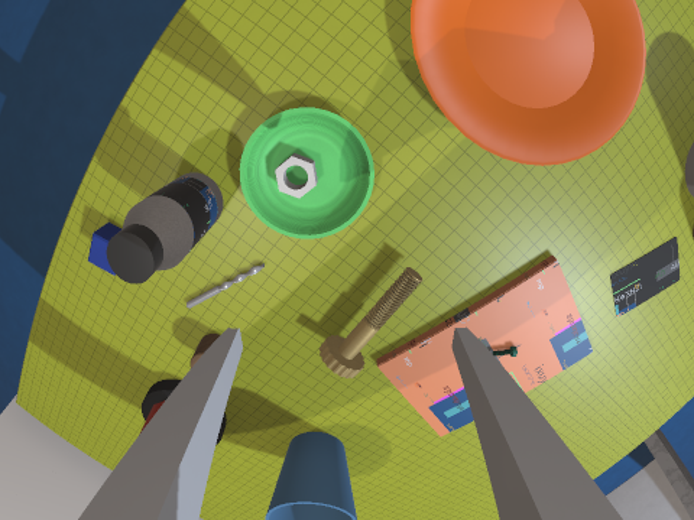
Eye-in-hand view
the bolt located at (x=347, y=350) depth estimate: 12.3 inches
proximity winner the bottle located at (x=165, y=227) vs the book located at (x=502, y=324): the bottle
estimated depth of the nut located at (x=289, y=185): 10.8 inches
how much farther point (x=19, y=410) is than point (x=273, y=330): 2.9 inches
